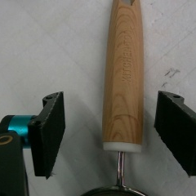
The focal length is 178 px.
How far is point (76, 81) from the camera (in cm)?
12.4
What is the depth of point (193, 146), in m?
0.065
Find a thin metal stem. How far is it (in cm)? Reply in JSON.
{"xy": [119, 166], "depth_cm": 9.7}
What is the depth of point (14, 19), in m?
0.155
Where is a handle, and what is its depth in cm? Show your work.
Pixel: (123, 77)
Edges: (104, 76), (143, 76)
Size in pixels = 143 - 104 = 39 px
Physical size ≈ 2.2 cm
Distance from the camera = focal length · physical size / size in pixels = 178 · 2.2 / 39 = 10.0 cm
